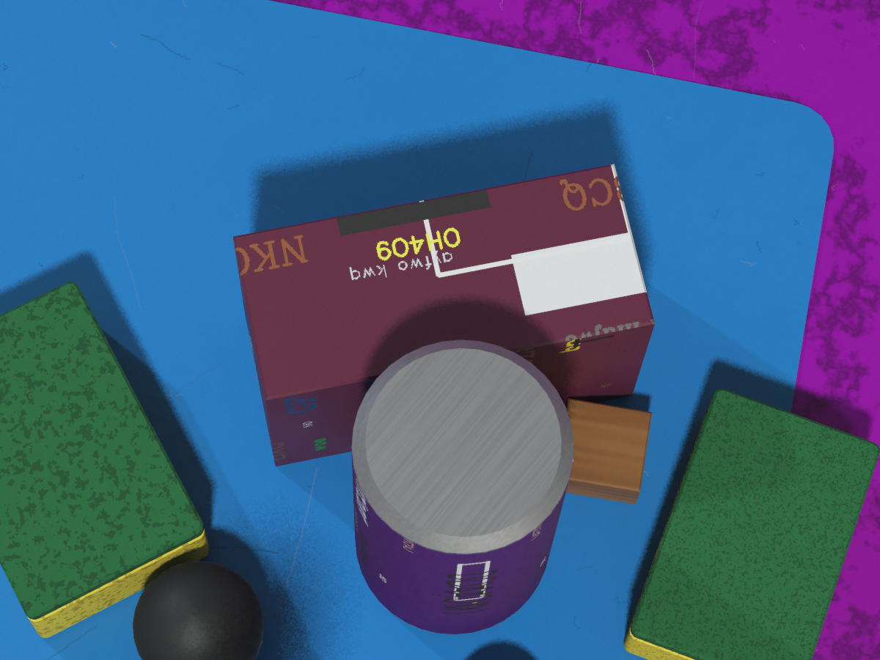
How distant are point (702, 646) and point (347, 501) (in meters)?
0.133

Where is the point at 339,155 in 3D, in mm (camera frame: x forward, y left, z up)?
(904, 36, 63)

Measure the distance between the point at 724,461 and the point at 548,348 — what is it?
0.078 m

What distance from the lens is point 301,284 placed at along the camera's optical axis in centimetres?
80.4

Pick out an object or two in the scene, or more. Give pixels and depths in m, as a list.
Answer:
- block (608, 450): 0.852 m
- sponge (753, 537): 0.830 m

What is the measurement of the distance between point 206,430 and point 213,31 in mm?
152

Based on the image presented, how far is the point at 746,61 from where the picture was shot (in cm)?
92.1

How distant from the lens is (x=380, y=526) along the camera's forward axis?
29.49 inches

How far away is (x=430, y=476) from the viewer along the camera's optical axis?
740 mm

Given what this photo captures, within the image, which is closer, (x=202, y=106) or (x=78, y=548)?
(x=78, y=548)

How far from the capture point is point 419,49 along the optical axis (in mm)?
918

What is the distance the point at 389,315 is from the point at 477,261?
0.034 metres

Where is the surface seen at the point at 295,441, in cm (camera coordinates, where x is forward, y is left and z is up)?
(84.2, 4.8, -3.7)

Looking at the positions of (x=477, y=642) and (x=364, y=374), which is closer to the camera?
(x=364, y=374)

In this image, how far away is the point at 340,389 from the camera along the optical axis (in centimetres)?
79.8

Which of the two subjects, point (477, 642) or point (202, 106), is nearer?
point (477, 642)

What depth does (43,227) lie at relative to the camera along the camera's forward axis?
35.14 inches

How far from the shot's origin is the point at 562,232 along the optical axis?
0.812 meters
